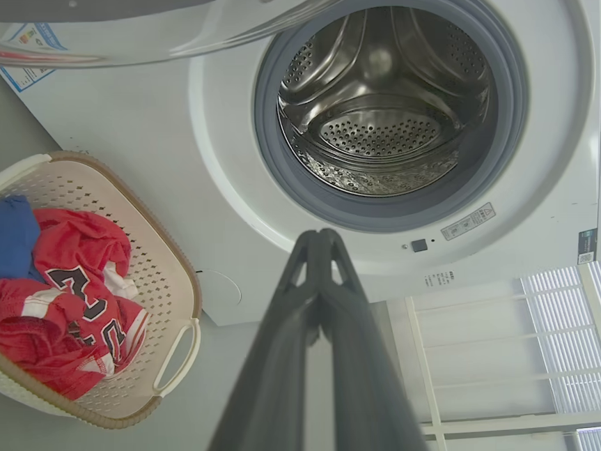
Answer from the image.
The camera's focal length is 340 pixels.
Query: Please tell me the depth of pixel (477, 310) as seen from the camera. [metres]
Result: 1.832 m.
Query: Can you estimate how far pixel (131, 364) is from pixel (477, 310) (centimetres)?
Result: 183.0 cm.
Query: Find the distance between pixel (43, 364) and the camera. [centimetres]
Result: 38.8 cm.
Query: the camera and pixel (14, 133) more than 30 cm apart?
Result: Yes.
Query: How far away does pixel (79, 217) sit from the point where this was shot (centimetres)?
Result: 49.0 cm.
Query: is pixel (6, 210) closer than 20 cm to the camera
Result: No.
